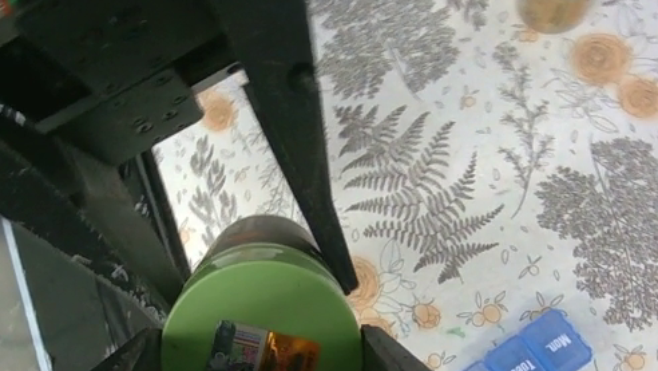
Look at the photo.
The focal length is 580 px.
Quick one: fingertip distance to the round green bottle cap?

~0.011 meters.

